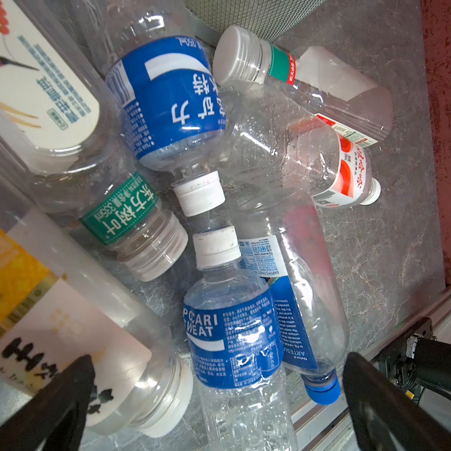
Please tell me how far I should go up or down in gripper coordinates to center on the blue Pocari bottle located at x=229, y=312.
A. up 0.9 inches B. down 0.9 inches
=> B.
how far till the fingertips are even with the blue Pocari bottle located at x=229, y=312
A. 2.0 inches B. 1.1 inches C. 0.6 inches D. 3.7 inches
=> A.
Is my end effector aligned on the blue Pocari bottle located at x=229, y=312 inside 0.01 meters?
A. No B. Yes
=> A.
